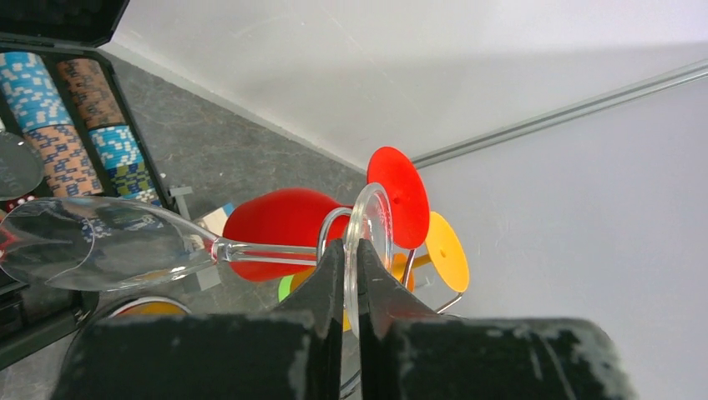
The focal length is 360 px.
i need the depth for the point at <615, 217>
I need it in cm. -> The point at <615, 217> appears at a camera distance of 77.4 cm.
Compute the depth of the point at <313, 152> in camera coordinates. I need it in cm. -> By my estimate, the point at <313, 152> is 81.6 cm from the camera.
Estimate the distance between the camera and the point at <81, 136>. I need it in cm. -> The point at <81, 136> has a depth from the camera of 34.9 cm.
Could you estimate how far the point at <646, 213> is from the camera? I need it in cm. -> The depth of the point at <646, 213> is 74.7 cm.
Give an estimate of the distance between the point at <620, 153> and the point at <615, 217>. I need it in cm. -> The segment joining the point at <620, 153> and the point at <615, 217> has a length of 14.4 cm.
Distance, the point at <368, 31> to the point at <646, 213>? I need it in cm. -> The straight-line distance between the point at <368, 31> and the point at <646, 213> is 68.3 cm.
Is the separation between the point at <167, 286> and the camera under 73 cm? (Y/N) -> Y
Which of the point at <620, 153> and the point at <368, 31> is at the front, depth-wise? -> For the point at <620, 153> versus the point at <368, 31>, closer to the camera is the point at <368, 31>.
